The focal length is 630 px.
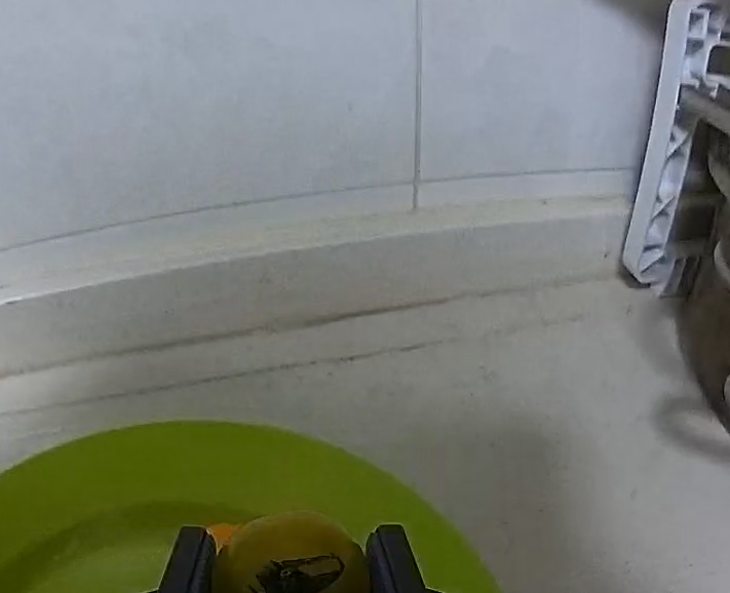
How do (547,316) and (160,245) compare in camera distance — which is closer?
(160,245)

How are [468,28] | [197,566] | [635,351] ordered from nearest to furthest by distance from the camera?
[197,566], [468,28], [635,351]

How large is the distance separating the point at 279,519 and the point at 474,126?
0.233 meters

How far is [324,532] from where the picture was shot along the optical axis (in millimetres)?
108

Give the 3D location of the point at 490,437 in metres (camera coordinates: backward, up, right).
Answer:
(-0.255, -0.057, 0.053)

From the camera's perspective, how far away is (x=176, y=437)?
0.740ft

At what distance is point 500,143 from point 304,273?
11.6 cm

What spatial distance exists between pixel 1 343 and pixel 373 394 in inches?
7.12

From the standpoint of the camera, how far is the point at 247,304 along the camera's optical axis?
29.9cm

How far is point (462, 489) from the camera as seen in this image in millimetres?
233

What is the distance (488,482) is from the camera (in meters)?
0.236

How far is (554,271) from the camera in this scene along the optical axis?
33.7cm

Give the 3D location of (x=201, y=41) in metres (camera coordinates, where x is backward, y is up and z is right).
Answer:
(-0.238, 0.106, -0.063)

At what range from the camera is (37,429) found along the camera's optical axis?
0.254 m

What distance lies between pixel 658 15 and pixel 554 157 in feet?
0.322

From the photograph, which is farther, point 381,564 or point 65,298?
point 65,298

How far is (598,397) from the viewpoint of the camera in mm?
274

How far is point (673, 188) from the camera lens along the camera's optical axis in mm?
293

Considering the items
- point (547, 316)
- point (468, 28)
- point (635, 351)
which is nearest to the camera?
point (468, 28)

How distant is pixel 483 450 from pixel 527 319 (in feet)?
0.309

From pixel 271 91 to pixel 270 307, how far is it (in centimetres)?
10.3

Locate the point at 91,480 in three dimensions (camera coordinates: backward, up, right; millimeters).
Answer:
(-212, -67, -101)

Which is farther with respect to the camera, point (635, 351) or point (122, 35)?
point (635, 351)
